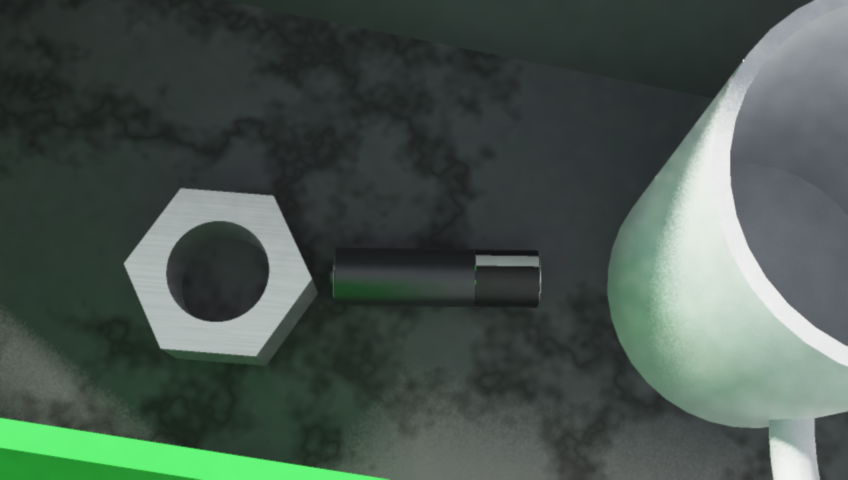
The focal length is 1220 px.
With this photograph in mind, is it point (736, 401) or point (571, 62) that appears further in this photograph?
point (571, 62)

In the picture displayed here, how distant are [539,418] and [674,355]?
48 mm

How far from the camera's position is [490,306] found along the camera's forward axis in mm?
299

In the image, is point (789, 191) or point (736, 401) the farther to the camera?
point (789, 191)

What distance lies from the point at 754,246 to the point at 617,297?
0.040 m

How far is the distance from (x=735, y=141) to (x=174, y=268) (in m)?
0.138

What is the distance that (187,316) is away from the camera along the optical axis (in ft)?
0.935

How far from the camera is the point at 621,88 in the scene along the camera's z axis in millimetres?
320

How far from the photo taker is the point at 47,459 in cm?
29.5

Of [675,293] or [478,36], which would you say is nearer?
[675,293]

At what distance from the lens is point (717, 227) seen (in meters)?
0.202

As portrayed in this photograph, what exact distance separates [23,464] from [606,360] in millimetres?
144

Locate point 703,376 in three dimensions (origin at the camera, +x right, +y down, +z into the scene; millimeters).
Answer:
(59, 29, 259)

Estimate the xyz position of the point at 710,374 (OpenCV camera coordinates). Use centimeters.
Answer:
(5.9, 2.8, 25.4)

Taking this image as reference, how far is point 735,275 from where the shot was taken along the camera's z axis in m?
0.202

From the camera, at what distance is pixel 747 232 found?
0.308m

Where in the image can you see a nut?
(184, 241)

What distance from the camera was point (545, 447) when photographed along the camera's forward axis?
0.984 feet
